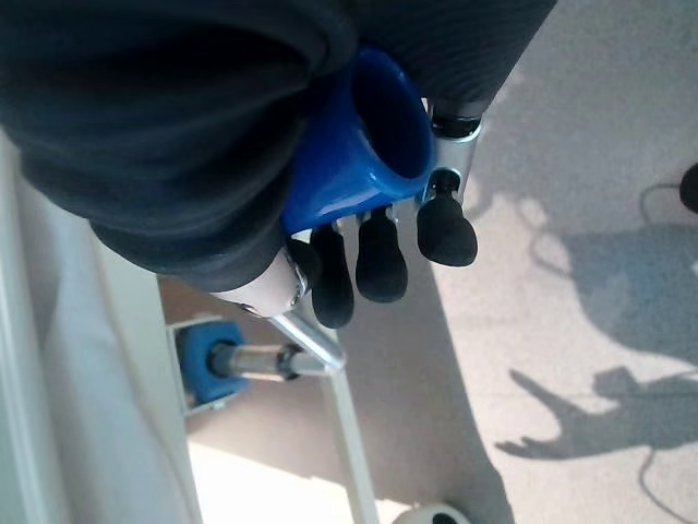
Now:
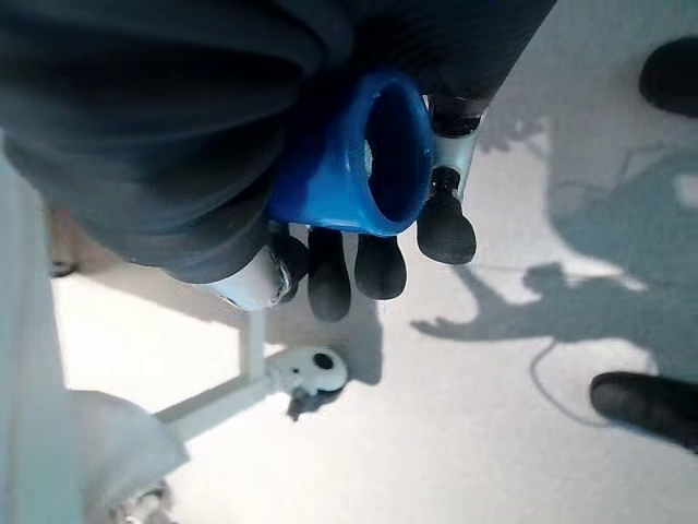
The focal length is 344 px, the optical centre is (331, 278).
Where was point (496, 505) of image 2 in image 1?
out of view
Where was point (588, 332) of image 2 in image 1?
[683, 432]
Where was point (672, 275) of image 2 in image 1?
out of view
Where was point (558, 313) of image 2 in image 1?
[645, 417]
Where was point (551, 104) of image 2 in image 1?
[553, 231]
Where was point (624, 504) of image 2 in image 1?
out of view
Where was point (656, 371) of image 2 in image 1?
out of view
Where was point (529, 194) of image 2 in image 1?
[566, 308]
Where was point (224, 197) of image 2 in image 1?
on the gripper
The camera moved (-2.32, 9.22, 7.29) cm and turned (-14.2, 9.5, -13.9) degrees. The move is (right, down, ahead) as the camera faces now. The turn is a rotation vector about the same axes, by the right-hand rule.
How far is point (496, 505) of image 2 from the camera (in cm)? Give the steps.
Same point in image 1: out of view, so can't triangulate
Depth by eye ≈ 55.1 cm
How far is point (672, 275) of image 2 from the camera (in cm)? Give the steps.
Same point in image 1: out of view, so can't triangulate
Depth by eye ≈ 39.6 cm
